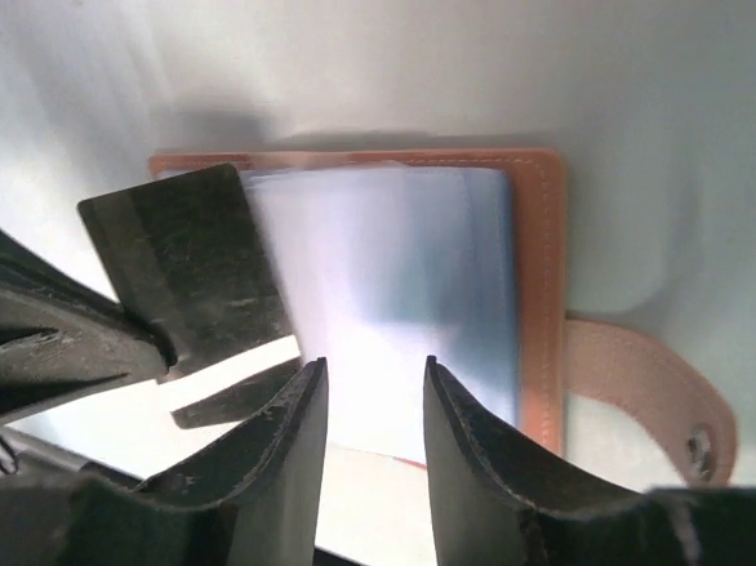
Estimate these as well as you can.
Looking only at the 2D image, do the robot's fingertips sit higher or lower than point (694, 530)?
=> The robot's fingertips are higher in the 2D image.
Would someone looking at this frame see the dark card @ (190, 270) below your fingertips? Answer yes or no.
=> No.
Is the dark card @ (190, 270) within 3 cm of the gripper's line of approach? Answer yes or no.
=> no
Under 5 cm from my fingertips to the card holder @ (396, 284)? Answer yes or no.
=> yes
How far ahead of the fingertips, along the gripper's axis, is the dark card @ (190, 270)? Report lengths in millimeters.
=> 43 mm or so.
